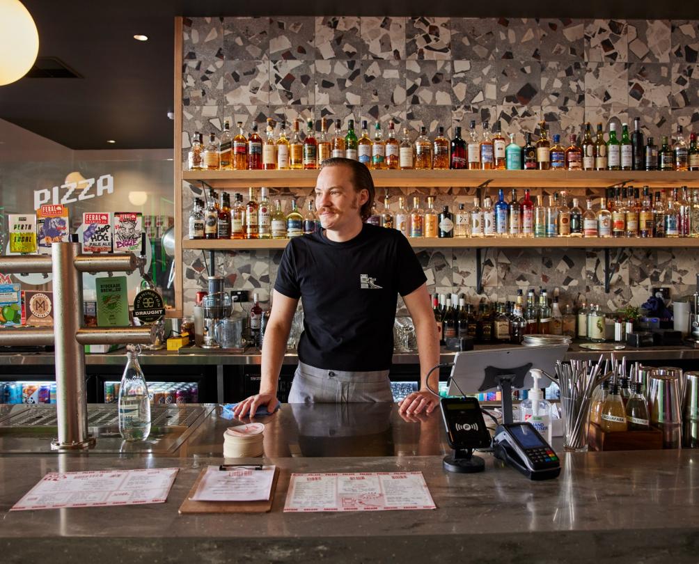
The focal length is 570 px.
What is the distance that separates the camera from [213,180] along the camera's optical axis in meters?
3.80

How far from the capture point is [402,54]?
407 centimetres

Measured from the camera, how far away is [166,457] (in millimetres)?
1361

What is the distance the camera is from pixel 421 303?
230 cm

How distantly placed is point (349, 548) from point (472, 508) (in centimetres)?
25

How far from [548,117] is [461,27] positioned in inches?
35.1

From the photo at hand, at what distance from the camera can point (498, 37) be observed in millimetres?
4078

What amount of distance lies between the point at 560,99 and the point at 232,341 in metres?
2.85

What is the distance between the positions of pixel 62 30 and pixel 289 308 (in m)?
3.14

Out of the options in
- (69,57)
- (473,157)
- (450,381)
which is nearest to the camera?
(450,381)

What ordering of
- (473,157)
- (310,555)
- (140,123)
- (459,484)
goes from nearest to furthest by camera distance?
(310,555) → (459,484) → (473,157) → (140,123)

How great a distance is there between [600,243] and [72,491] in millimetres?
3467

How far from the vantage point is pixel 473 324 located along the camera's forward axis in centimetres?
385

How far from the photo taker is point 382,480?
1.18 m

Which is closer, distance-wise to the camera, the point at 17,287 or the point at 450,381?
the point at 450,381

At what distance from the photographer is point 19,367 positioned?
3.44m

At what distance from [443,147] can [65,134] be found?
17.3 feet

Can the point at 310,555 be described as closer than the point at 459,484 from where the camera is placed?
Yes

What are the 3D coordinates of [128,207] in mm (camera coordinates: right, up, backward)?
(-1945, 652, -5031)

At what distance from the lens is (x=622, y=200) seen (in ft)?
13.3

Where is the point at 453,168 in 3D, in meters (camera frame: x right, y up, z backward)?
(0.69, 0.75, -3.79)

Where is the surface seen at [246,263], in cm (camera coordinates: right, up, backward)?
(-74, 13, -409)

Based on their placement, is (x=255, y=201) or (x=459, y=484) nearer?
(x=459, y=484)
